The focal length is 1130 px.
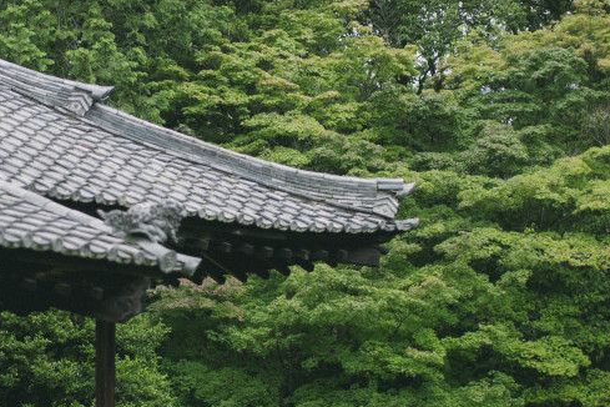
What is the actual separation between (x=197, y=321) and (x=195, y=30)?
656cm

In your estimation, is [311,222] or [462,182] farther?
[462,182]

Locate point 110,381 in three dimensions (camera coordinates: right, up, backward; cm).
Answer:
(-153, -140, -881)

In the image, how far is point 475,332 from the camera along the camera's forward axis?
16.1 metres

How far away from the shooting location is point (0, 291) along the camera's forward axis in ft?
23.5

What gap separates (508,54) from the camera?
2005 centimetres

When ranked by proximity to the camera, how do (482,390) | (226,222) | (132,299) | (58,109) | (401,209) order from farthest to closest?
(401,209)
(482,390)
(58,109)
(226,222)
(132,299)

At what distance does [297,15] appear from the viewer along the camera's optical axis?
21.3 metres

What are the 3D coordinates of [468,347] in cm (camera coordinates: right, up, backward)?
(231, -206, -1647)

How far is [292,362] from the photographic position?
56.3ft

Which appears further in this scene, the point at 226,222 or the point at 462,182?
the point at 462,182

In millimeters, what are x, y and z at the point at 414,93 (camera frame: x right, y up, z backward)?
(1848, 1879, -19503)

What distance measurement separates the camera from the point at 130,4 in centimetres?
2046

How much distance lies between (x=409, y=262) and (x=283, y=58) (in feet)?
15.3

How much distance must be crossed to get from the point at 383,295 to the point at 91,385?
13.4 ft

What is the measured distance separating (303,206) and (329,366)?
28.4 ft

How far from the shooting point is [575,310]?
17091 millimetres

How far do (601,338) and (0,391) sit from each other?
8546mm

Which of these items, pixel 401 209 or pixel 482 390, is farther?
pixel 401 209

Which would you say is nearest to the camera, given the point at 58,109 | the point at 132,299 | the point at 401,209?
the point at 132,299

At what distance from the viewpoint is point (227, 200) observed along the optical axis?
8.73 meters

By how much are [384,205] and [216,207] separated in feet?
5.08

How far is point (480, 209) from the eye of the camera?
1749 cm
